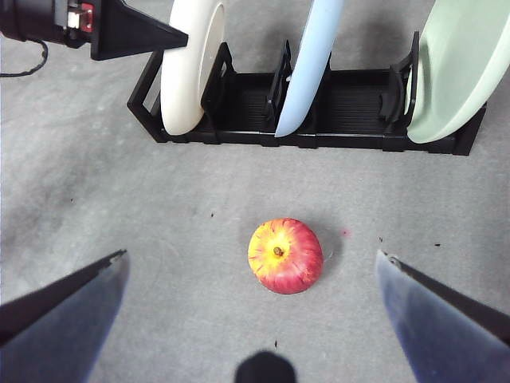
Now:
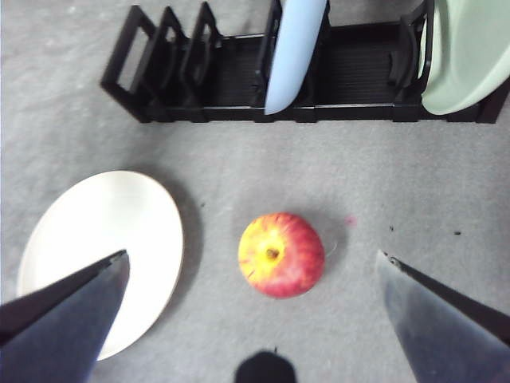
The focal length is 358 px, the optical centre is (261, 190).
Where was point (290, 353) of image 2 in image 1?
[289, 346]
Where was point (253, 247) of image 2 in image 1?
[261, 245]
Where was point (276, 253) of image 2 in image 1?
[282, 251]
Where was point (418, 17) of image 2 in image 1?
[405, 67]
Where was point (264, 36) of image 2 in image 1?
[276, 73]
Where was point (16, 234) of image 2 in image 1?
[29, 238]
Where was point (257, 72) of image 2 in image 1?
[269, 101]
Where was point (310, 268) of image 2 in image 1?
[312, 264]
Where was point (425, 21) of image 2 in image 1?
[410, 70]
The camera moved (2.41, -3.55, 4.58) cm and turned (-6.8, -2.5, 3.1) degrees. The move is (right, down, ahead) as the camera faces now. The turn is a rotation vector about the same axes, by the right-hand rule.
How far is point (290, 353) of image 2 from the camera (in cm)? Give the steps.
Same point in image 1: (289, 346)
Lens distortion: small
Without the rotation = (289, 346) rotated by (6.8, 2.5, -3.1) degrees = (310, 296)
Shift in y = 296 − 353 = -57 px
Pixels from centre = 296 − 190 = 106 px
Depth = (focal length × move down − pixels from centre × move ahead) / shift = (358 × (-3.55) − 106 × 4.58) / (-57) = (-1270.9 − 485.48) / (-57) = -1756.38 / (-57) = 30.8 cm
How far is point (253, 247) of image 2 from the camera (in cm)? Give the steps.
Same point in image 1: (261, 245)
Lens distortion: small
Without the rotation = (261, 245) rotated by (6.8, 2.5, -3.1) degrees = (278, 202)
Shift in y = 202 − 247 = -45 px
Pixels from centre = 202 − 190 = 12 px
Depth = (focal length × move down − pixels from centre × move ahead) / shift = (358 × (-3.55) − 12 × 4.58) / (-45) = (-1270.9 − 54.96) / (-45) = -1325.86 / (-45) = 29.5 cm
